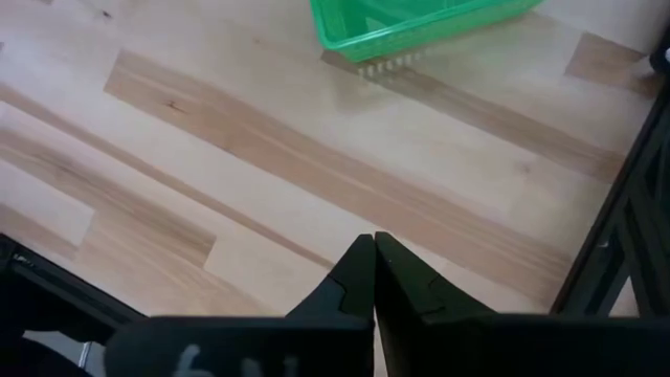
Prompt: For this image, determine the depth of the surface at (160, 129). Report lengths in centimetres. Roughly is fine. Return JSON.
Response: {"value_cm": 26}

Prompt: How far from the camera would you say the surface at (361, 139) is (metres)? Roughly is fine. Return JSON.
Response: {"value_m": 0.24}

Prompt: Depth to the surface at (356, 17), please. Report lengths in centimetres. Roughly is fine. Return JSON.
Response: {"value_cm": 24}

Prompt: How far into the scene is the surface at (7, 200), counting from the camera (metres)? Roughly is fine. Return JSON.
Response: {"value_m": 0.28}

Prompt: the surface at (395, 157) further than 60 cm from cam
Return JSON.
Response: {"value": false}

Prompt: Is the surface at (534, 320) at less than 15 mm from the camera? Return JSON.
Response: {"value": false}

